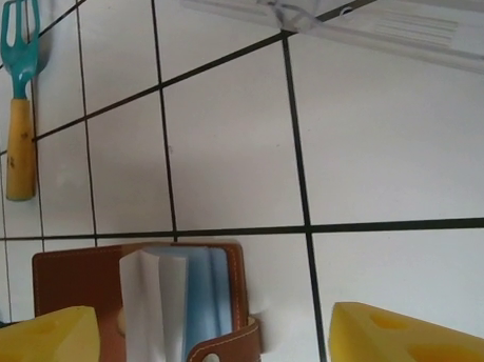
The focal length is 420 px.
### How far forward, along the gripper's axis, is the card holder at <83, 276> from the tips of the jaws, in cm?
15.0 cm

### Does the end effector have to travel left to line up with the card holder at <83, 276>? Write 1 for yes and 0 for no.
1

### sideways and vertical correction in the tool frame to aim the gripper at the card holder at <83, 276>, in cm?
left 8.3 cm, then down 11.4 cm

